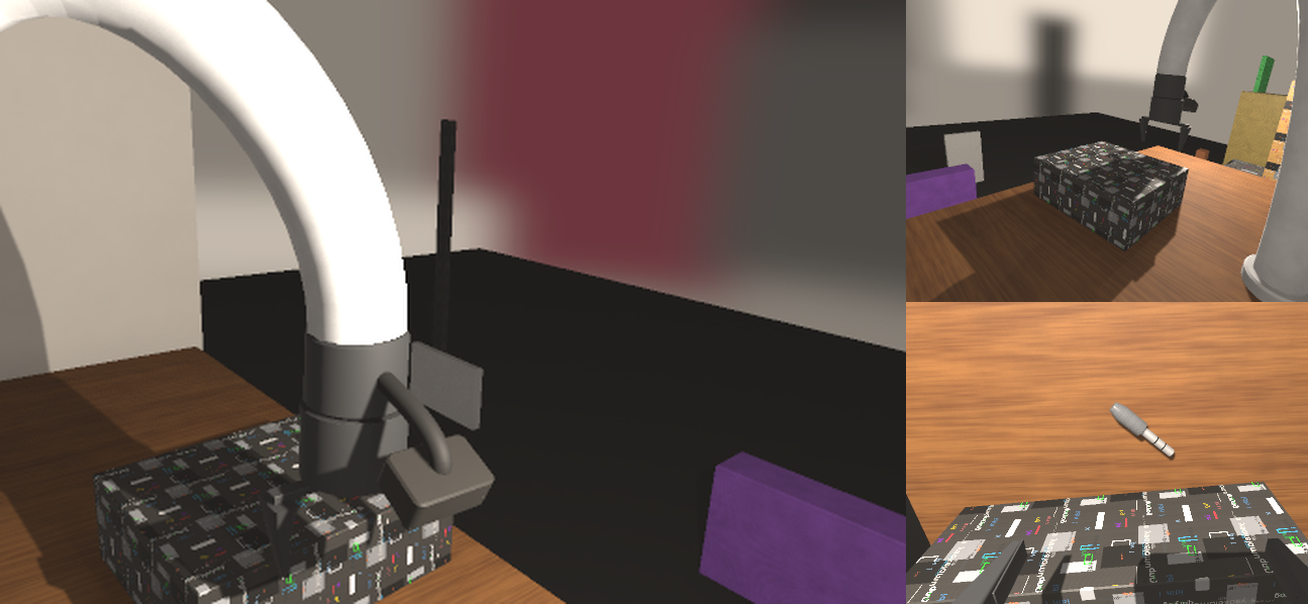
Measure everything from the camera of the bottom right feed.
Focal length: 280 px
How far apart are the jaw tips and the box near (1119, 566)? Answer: 5.7 cm
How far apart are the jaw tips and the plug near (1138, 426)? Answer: 9.4 cm
